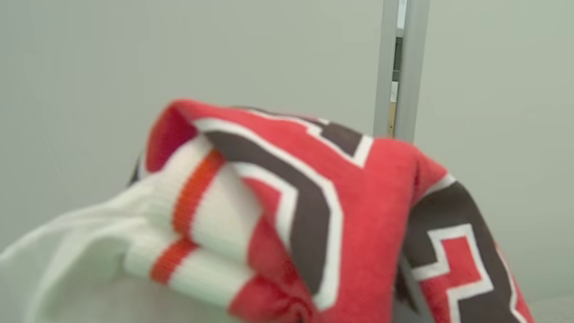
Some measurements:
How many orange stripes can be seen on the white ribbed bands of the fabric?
Two
How far is pixel (83, 314) to the jersey at (360, 205)? A rough figure will do. Write numbers in words.
Five centimetres
Farther one, pixel (440, 74) or the jersey at (360, 205)?
Pixel (440, 74)
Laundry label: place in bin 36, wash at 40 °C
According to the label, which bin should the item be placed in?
Bin 36
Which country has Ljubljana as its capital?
Slovenia
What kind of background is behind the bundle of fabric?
The background is plain, pale grey panels with a narrow gap between them.
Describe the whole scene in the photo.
A crumpled bundle of red, black and white fabric with bold lettering-like shapes fills the lower part of the view. White cloth and ribbed bands with orange stripes are on its left side. Behind it are plain, pale grey panels with a narrow gap between them.
